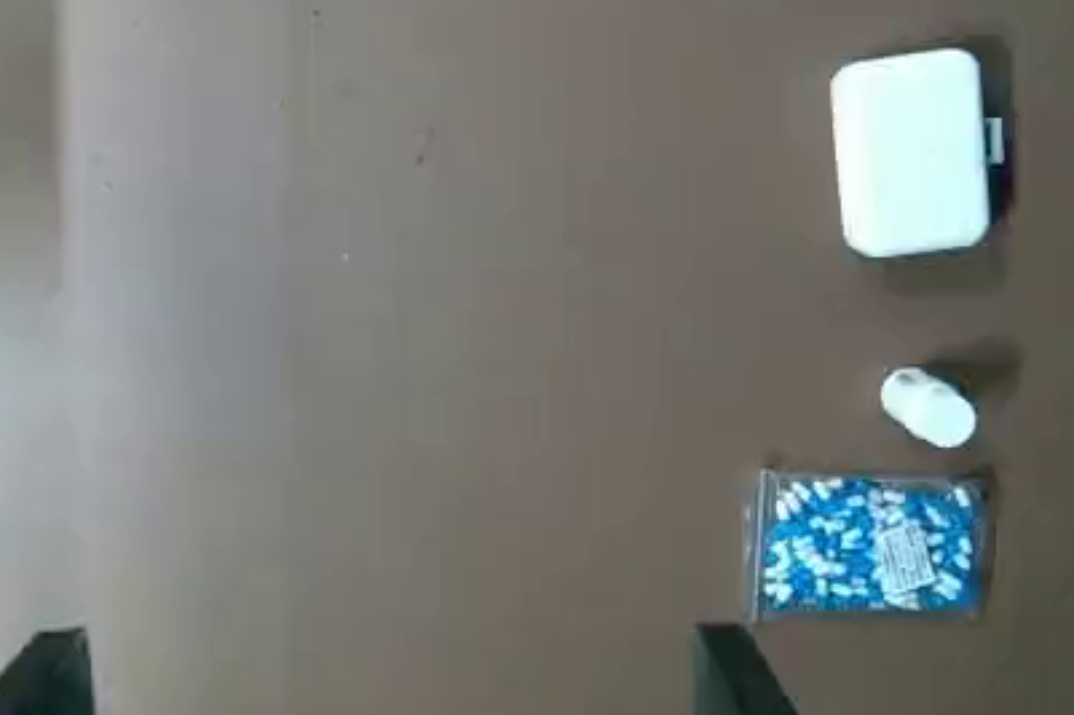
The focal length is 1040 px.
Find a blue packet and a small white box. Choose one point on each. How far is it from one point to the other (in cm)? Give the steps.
Blue packet: at (845, 542), depth ≈ 62.2 cm
Small white box: at (903, 108), depth ≈ 55.8 cm
Offset across the image ≈ 25.1 cm
Depth offset = 62.2 - 55.8 = 6.4 cm
Straight-line distance = sqrt(offset across the image^2 + depth offset^2) = sqrt(25.1^2 + 6.4^2) = 25.9 cm
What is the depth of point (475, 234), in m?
0.606
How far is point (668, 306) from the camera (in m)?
0.610
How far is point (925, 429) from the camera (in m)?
0.577
